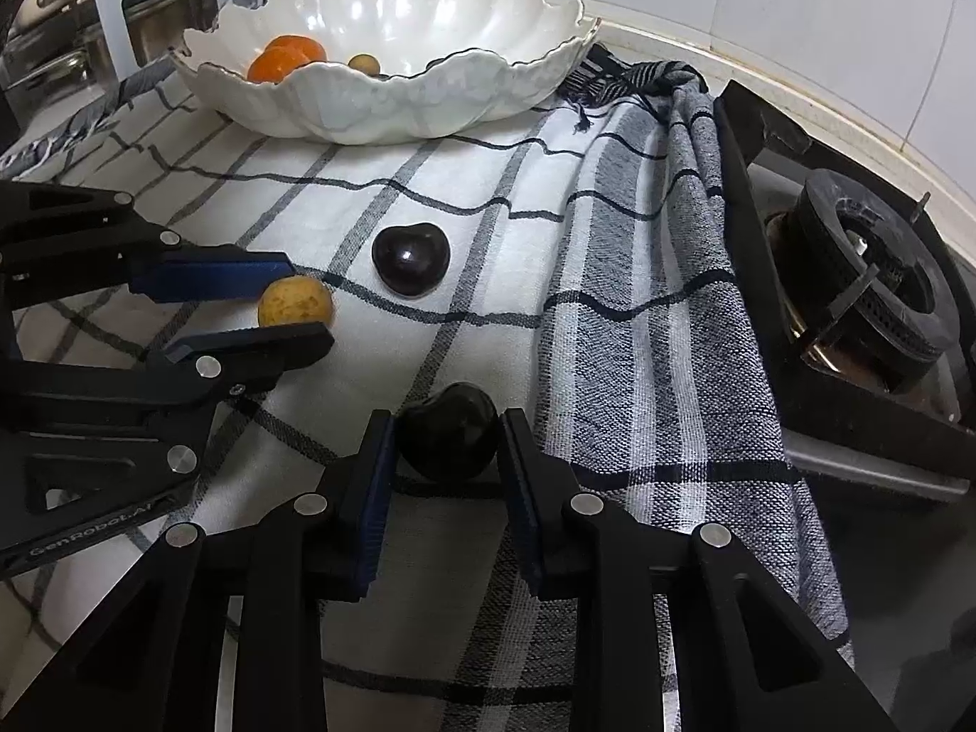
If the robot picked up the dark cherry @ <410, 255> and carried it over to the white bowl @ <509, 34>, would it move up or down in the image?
up
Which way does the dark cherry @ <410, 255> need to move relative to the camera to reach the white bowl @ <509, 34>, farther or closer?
farther
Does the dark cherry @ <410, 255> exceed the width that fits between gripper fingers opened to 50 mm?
no
